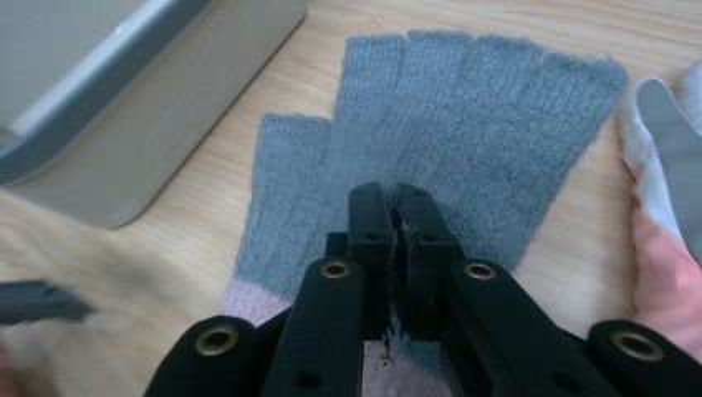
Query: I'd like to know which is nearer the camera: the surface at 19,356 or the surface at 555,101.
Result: The surface at 555,101.
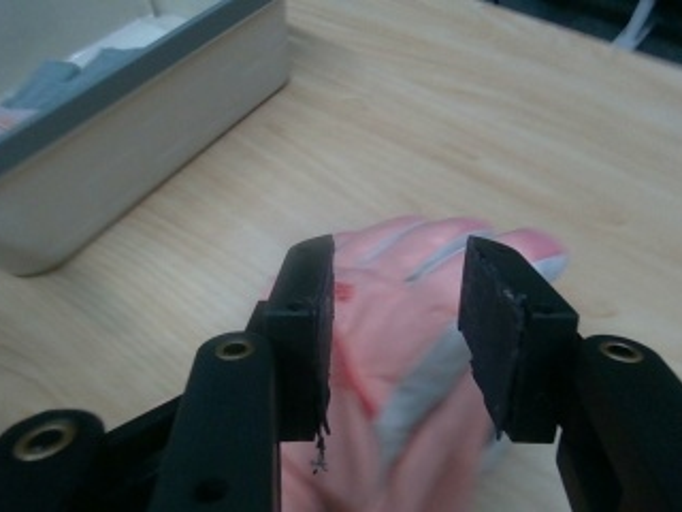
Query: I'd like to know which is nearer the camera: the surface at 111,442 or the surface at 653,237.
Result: The surface at 111,442.
